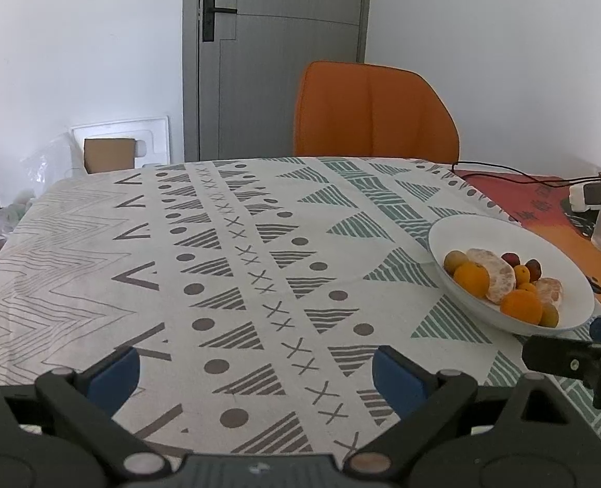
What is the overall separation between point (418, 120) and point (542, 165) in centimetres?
40.6

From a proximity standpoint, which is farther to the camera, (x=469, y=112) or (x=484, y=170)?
(x=469, y=112)

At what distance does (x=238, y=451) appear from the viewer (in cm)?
20.9

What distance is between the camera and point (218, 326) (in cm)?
30.4

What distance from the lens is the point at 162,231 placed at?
411mm

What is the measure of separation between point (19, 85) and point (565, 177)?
2.099 metres

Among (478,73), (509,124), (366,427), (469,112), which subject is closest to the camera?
(366,427)

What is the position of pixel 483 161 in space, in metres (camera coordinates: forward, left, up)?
(1.192, -0.628, 0.282)

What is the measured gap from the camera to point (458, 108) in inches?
49.83

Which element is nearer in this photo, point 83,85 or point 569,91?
point 569,91

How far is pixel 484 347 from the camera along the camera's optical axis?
31.0 cm

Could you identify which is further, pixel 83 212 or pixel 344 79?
pixel 344 79

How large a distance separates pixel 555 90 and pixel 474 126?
0.372 metres

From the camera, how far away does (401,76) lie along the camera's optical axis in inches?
37.78

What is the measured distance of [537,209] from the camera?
63.2 centimetres

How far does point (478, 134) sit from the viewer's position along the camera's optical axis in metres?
1.201

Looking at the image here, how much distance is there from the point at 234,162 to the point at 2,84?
59.00 inches

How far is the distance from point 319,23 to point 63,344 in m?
1.826

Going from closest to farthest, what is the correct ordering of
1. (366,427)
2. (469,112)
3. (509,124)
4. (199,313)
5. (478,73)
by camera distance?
1. (366,427)
2. (199,313)
3. (509,124)
4. (478,73)
5. (469,112)

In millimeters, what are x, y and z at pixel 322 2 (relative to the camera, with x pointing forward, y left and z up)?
(1599, -137, 1158)

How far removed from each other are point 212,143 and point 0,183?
1097 millimetres

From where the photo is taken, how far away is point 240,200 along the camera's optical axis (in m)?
0.491

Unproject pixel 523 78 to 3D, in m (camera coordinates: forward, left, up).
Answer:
(0.957, -0.690, 0.501)
